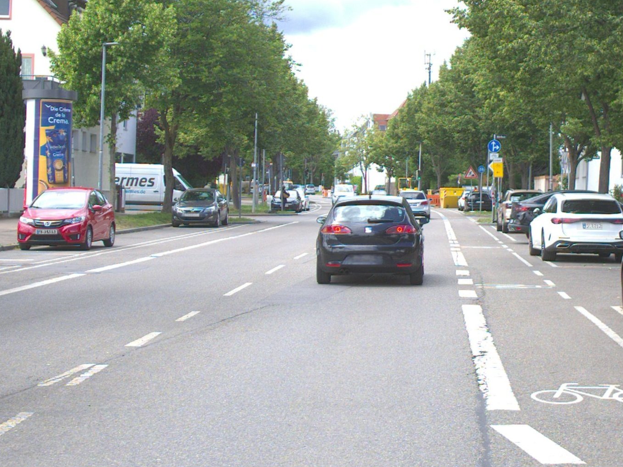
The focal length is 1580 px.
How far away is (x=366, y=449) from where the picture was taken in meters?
9.54

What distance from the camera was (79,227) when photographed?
37556 mm

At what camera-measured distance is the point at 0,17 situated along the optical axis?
208 feet

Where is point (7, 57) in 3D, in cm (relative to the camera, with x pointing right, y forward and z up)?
(-1064, 5535, 615)

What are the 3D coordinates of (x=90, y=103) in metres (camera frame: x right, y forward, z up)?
(-7.59, 54.25, 4.44)

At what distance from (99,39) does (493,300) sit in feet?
111

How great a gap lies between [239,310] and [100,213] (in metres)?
18.6

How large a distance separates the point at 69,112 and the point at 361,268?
79.6ft

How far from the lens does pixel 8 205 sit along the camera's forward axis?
54041 mm

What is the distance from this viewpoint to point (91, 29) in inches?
2196

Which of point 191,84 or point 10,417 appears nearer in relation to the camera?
point 10,417

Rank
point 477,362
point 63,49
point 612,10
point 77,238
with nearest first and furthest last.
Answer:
1. point 477,362
2. point 612,10
3. point 77,238
4. point 63,49

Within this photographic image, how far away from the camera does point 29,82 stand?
55.7 m

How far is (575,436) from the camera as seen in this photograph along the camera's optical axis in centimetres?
1011

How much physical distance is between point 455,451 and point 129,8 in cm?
4707

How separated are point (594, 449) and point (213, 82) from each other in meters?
56.7

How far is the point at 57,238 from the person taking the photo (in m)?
37.7

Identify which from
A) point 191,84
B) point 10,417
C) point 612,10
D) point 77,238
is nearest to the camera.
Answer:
point 10,417

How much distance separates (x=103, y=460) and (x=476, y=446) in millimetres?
2265

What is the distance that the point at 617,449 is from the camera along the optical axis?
9580mm

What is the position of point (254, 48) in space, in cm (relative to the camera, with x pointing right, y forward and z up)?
(-251, 6968, 811)

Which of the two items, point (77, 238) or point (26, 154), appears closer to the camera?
point (77, 238)

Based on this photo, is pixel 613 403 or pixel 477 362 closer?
pixel 613 403
